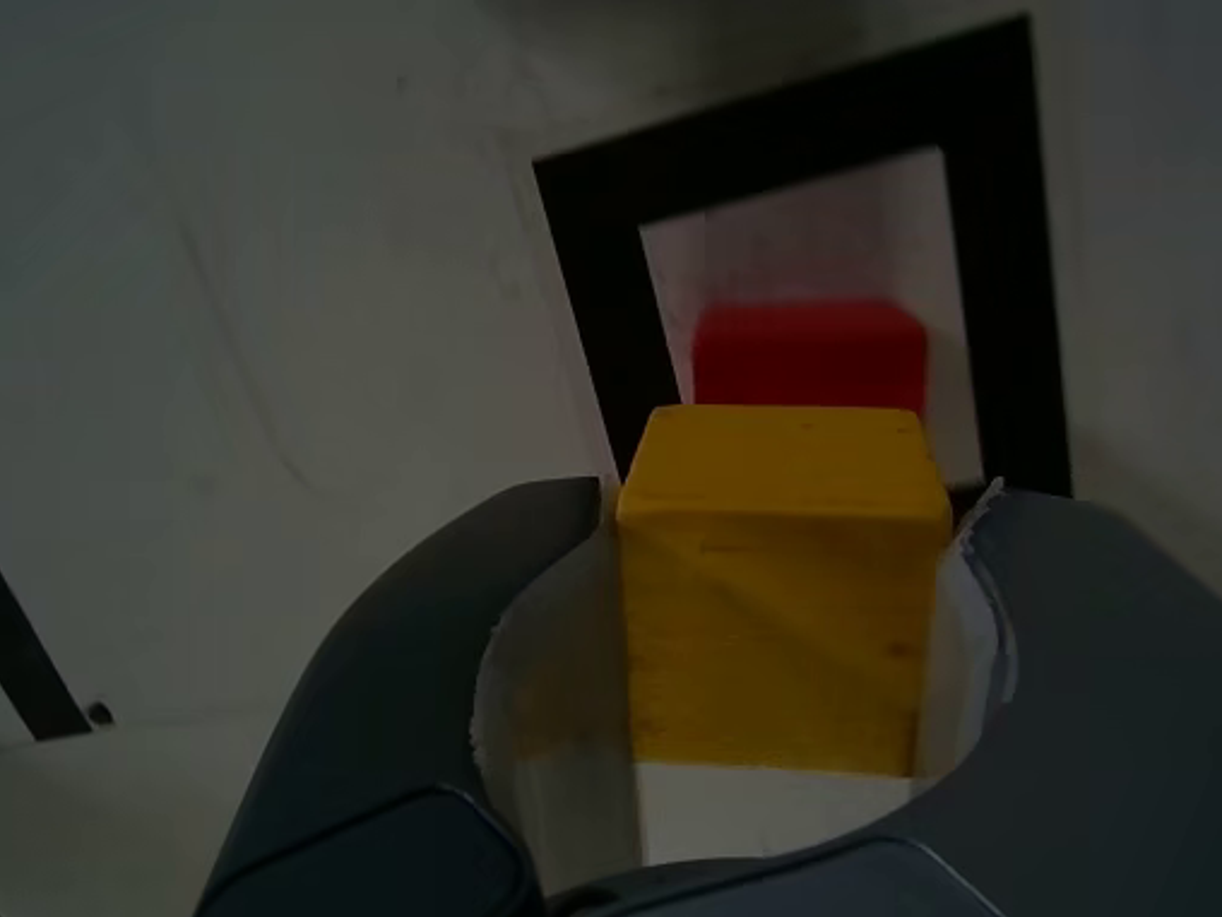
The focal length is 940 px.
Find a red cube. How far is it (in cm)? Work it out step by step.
Location: (811, 352)
Endpoints: (694, 344), (926, 361)
Size in the image = √((926 − 694)² + (361 − 344)²) = 233 px
True size ≈ 4.9 cm
Depth = focal length × true size ÷ size in the image = 940 × 4.9 ÷ 233 = 19.8 cm
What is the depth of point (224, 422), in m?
0.224
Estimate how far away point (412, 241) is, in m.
0.201
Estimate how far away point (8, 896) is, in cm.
30.3
